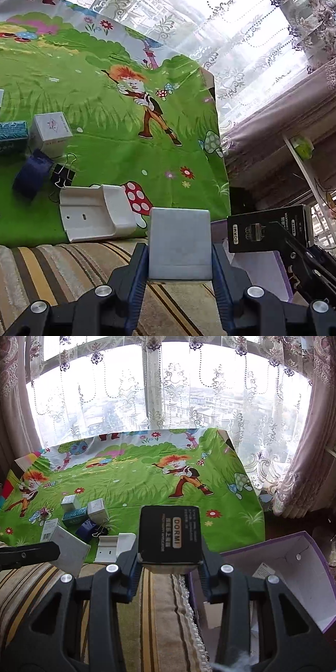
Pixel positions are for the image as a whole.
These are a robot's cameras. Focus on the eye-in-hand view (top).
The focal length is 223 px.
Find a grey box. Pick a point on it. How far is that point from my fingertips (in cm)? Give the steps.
Where the fingertips would meet: at (176, 248), depth ≈ 13.1 cm
Grey box: at (180, 245), depth ≈ 11.3 cm
Forward = object depth - fingertip depth = 11.3 - 13.1 = -1.8 cm
Right of the fingertips ≈ 0.2 cm
Down from the fingertips ≈ -0.7 cm
Straight-line distance = √(forward² + right² + down²) = √((-1.8)² + 0.2² + (-0.7)²) = 1.9 cm
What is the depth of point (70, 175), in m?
0.232
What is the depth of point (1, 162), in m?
0.193
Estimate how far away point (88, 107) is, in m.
0.337
